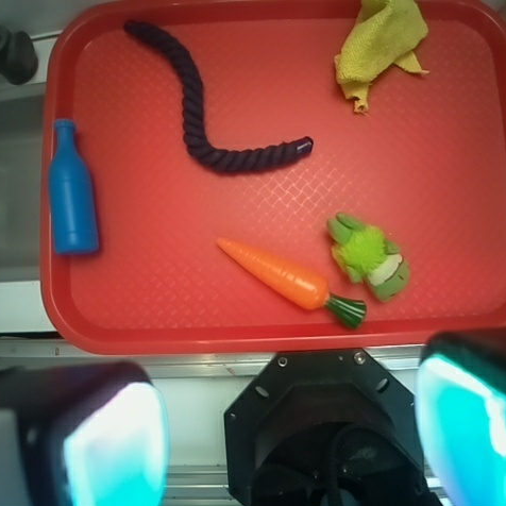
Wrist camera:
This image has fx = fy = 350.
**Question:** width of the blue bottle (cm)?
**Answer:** 3.1 cm

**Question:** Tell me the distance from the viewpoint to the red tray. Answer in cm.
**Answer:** 28.8 cm

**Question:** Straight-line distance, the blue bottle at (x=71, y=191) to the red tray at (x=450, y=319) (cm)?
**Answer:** 32.1 cm

